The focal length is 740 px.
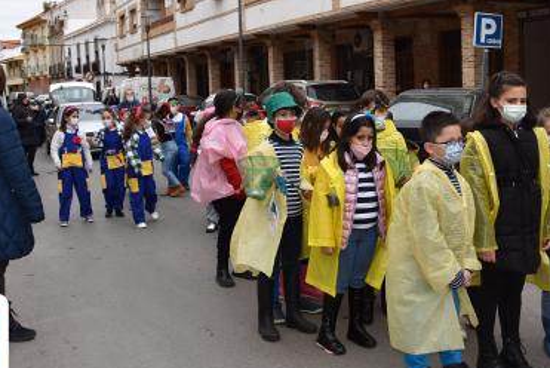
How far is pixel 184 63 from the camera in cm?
4334

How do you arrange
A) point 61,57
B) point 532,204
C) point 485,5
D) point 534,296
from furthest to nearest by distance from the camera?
point 61,57 > point 485,5 > point 534,296 > point 532,204

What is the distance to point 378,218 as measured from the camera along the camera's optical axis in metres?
4.89

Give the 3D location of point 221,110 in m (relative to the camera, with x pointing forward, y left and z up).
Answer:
(6.37, 0.46, 0.63)

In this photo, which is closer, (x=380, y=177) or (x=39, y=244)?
(x=380, y=177)

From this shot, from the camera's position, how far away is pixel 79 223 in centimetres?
1057

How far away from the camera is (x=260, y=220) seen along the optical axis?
5.34 meters

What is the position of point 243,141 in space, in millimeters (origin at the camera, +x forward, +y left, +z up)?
(6371, 265, 363)

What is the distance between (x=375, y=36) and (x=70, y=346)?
16.7 m

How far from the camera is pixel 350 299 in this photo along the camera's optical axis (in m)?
5.26

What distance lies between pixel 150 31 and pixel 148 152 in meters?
33.8

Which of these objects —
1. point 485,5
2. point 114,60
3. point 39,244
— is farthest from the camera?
point 114,60

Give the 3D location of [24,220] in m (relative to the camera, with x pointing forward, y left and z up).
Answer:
(5.28, 1.74, -0.25)

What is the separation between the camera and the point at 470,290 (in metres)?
4.89

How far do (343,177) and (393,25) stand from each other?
670 inches

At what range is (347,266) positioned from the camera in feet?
16.2

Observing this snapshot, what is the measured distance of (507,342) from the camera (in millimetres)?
4511

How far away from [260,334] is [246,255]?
1.97 ft

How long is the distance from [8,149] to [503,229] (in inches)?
129

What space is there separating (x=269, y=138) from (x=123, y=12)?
158ft

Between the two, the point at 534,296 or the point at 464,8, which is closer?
the point at 534,296

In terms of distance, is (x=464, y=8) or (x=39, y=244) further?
(x=464, y=8)

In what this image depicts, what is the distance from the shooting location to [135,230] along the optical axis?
9.85 meters
